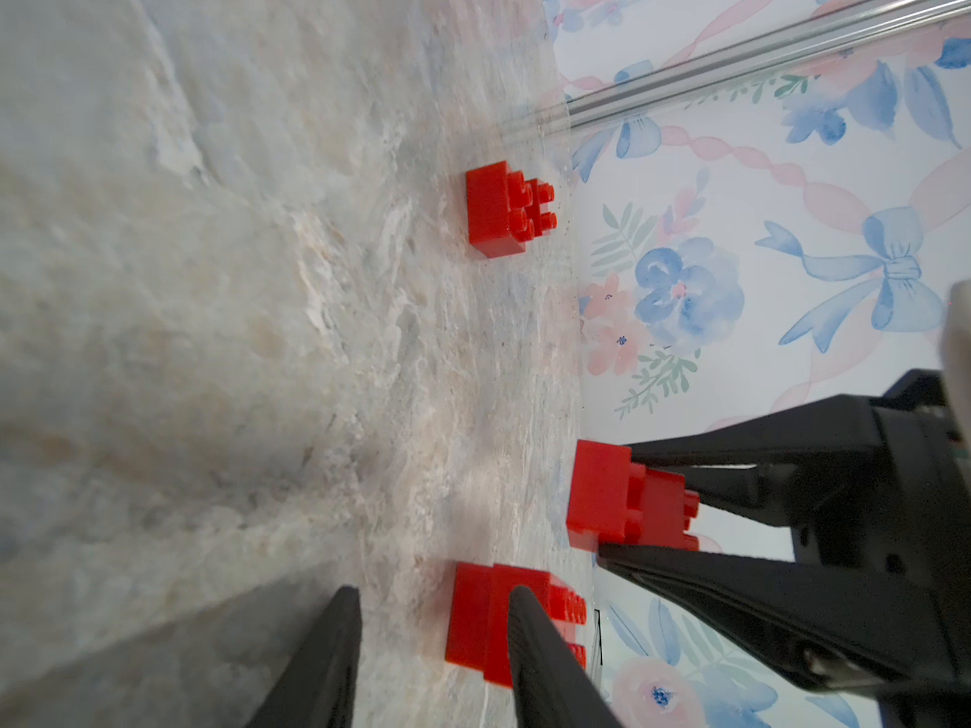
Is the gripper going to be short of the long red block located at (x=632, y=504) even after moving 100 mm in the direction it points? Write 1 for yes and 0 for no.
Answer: 0
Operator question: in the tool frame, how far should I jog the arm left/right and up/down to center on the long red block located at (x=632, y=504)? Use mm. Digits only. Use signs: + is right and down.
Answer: +72, +21
